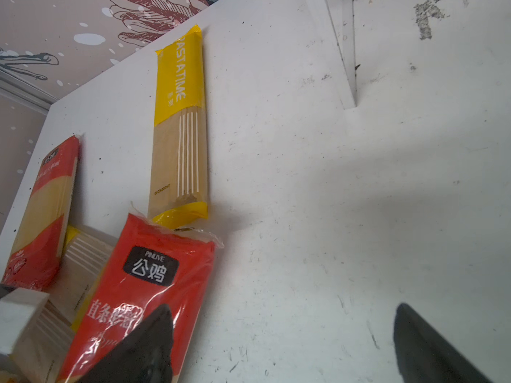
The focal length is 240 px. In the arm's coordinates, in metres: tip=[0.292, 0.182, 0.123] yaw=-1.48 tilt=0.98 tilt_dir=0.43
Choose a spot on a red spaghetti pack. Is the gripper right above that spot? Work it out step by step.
Red spaghetti pack: pixel (158, 268)
Where the gripper would land: (346, 305)
Offset right in the image ≈ -0.136 m
Offset up in the image ≈ 0.026 m
Image right, in the arm's axes = (cos(yaw), sin(yaw)) = (cos(-1.48), sin(-1.48)) = (0.091, -0.996)
Image up, in the arm's axes = (-sin(yaw), cos(yaw)) = (0.996, 0.091)
Move = offset right × image right + offset up × image up = -0.136 × (0.091, -0.996) + 0.026 × (0.996, 0.091) = (0.014, 0.138) m
Goal = tip + move = (0.292, 0.182) + (0.014, 0.138) = (0.306, 0.320) m
Distance to move = √(0.014² + 0.138²) = 0.139 m
Lined up (within 0.02 m)? 0.139 ≥ 0.02, so no
